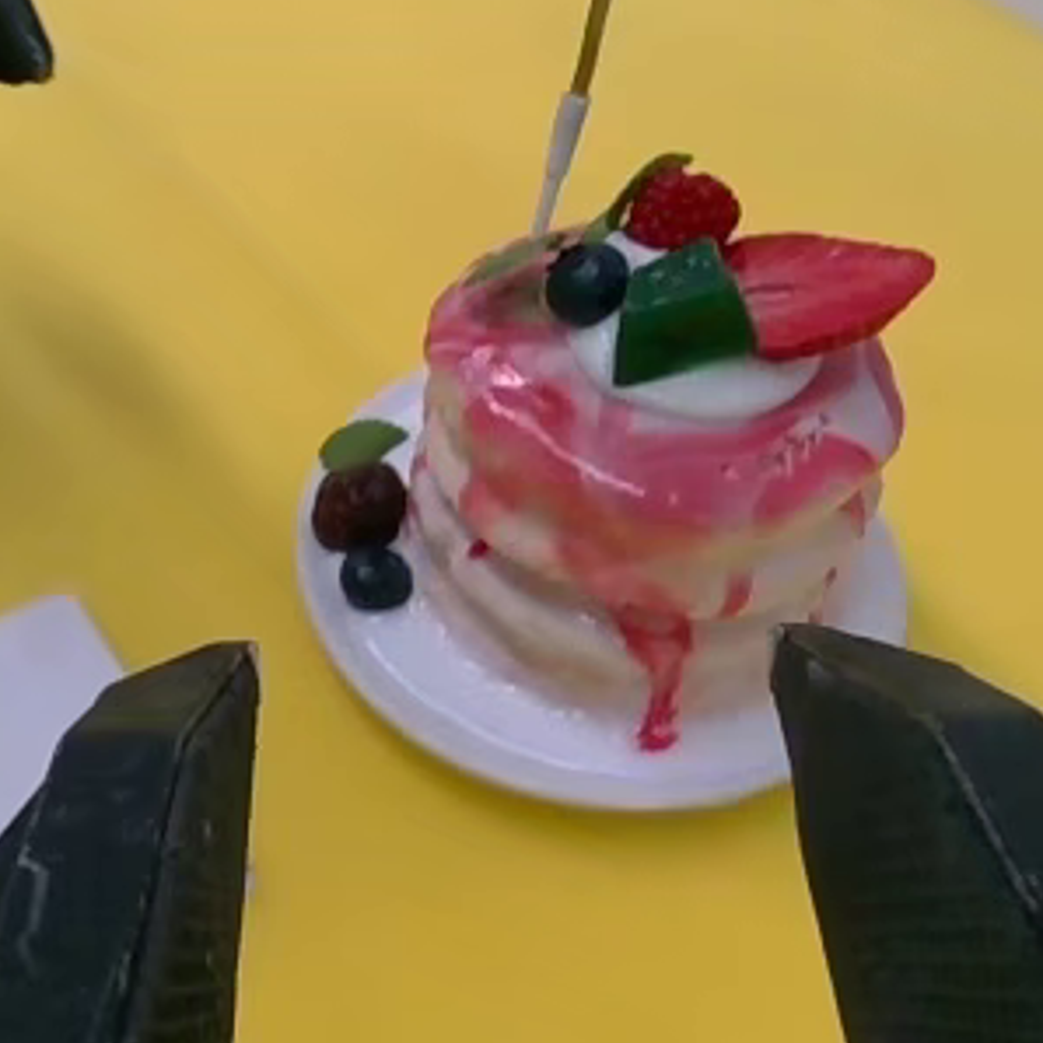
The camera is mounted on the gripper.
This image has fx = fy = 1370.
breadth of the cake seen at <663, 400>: 8.2 cm
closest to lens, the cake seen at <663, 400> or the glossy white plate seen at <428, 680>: the cake
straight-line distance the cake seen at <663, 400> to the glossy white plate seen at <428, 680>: 7.2 cm
